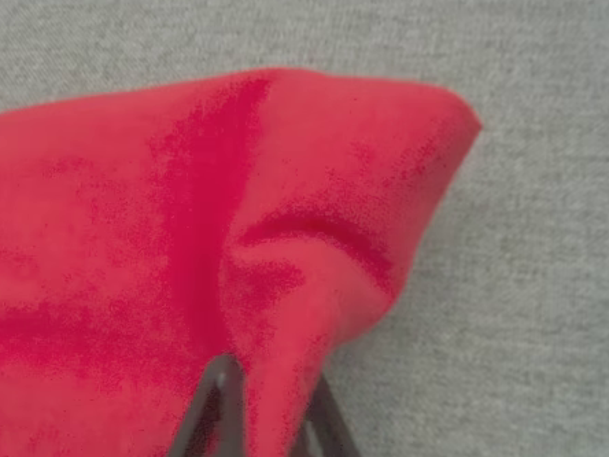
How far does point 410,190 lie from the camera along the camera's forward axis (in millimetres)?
99

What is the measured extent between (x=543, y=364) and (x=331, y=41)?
8.5 cm

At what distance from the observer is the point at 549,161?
0.132m

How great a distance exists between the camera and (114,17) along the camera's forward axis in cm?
17.7

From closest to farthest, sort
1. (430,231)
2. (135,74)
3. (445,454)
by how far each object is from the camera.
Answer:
1. (445,454)
2. (430,231)
3. (135,74)

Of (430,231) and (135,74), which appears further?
(135,74)

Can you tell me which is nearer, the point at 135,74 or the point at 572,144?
the point at 572,144

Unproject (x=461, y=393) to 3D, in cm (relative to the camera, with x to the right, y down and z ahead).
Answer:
(2.6, 2.7, 11.2)

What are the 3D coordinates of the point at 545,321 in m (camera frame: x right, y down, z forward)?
(0.040, 0.016, 0.116)

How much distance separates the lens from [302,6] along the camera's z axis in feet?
0.547

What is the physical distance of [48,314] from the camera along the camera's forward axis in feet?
0.333

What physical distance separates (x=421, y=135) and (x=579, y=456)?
54mm

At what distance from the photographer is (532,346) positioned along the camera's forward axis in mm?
114

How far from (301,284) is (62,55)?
11.4cm

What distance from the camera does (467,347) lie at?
115 mm

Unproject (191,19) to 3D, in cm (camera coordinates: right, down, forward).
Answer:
(-2.8, -5.1, 17.1)

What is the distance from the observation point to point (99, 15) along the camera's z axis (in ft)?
0.587

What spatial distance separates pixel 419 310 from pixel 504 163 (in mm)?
34

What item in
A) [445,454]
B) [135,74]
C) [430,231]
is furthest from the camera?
[135,74]

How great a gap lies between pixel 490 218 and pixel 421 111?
0.120 ft

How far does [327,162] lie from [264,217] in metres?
0.012

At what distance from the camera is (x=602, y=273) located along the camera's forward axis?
0.119 metres
